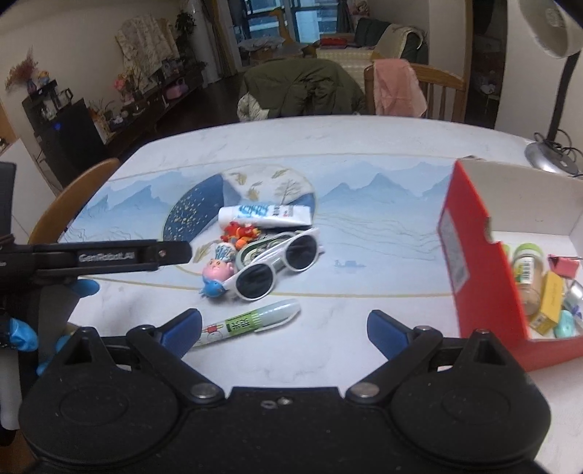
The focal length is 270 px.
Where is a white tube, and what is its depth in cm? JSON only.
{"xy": [265, 214], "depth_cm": 35.3}
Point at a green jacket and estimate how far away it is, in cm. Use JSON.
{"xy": [302, 88], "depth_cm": 110.8}
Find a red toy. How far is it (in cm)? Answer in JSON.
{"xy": [241, 233], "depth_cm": 34.8}
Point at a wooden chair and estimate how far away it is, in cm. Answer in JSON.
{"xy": [69, 204], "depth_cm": 56.4}
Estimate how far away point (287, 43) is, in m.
3.459
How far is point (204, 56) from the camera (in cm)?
356.6
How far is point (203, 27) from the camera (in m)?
3.208
